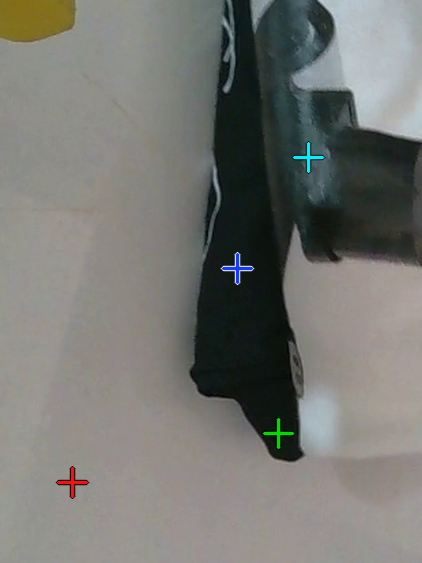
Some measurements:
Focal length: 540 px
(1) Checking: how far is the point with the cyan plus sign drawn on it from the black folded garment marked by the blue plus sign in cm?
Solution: 5.1 cm
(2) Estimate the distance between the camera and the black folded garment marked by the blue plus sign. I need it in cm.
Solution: 18.3 cm
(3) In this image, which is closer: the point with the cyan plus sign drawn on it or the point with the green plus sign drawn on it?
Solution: The point with the cyan plus sign drawn on it
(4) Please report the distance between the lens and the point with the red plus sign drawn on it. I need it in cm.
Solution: 18.2 cm
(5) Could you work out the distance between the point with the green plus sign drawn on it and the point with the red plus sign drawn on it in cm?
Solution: 7.2 cm
